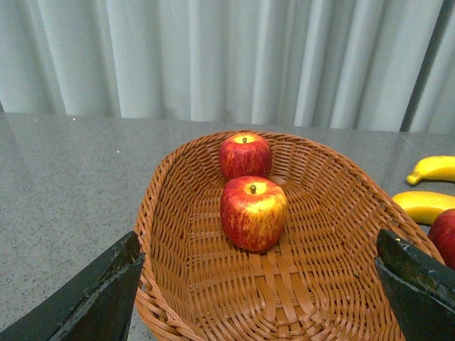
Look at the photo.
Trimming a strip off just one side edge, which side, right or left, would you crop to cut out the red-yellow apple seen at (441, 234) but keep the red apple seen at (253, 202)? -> Right
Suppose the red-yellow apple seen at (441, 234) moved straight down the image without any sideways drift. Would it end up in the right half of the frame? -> Yes
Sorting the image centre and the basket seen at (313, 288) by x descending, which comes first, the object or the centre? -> The object
